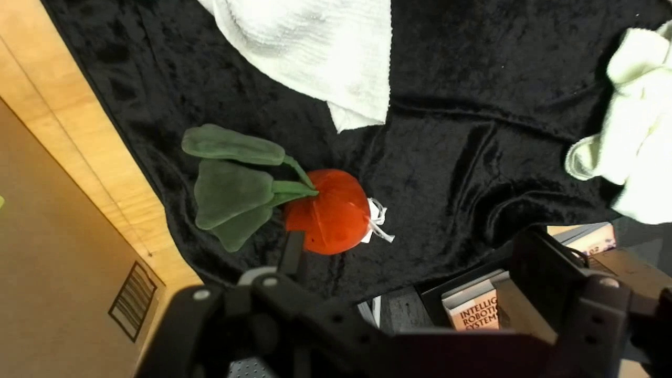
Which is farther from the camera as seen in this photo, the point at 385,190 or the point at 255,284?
the point at 385,190

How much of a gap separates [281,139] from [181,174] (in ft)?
0.313

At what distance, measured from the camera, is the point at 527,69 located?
0.364 metres

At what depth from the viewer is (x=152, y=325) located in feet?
1.154

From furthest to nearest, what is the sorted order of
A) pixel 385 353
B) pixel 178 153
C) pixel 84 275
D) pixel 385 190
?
pixel 385 190
pixel 178 153
pixel 84 275
pixel 385 353

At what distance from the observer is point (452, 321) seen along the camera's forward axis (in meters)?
1.007

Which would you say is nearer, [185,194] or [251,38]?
[251,38]

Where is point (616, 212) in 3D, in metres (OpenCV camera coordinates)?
(0.319, 0.024, 0.439)

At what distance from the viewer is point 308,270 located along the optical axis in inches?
16.94

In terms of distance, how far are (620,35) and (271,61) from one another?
0.326m

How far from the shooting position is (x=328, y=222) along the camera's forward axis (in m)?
0.321

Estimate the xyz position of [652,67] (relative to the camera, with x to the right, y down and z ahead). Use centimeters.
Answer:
(28.2, -11.0, 34.4)

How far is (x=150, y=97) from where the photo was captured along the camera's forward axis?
320 mm

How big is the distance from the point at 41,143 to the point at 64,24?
4.01 inches

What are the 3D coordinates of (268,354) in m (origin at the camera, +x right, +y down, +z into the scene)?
(-0.020, 0.049, 0.114)

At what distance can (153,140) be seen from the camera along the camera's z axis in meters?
0.334

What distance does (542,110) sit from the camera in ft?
1.260

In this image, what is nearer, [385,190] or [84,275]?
[84,275]

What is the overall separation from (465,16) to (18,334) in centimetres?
39.9

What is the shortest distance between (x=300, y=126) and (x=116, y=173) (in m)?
0.169

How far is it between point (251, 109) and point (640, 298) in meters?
0.297

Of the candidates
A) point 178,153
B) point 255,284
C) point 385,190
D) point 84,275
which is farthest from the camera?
point 385,190

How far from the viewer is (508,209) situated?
41.9 centimetres
